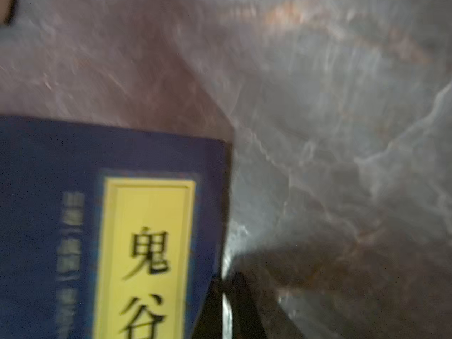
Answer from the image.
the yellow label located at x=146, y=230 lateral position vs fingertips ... 2.6 cm left
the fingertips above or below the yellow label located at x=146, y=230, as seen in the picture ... below
